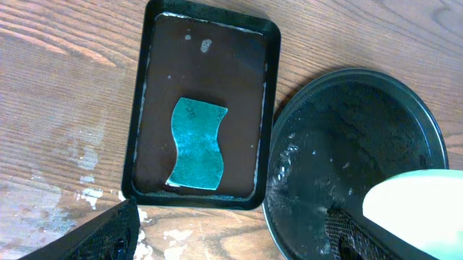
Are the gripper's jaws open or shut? The gripper's jaws are open.
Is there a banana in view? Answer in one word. No
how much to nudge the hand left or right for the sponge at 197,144 0.050 m to the left.
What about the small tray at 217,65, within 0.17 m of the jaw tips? Nope.
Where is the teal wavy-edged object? It is in the black rectangular tray.
